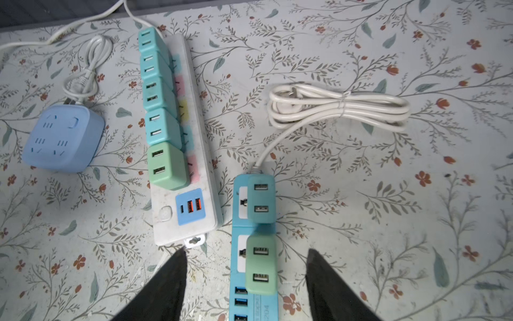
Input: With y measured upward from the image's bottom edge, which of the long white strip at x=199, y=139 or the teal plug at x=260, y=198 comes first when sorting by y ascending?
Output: The teal plug
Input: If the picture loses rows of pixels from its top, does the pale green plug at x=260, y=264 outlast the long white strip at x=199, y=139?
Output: Yes
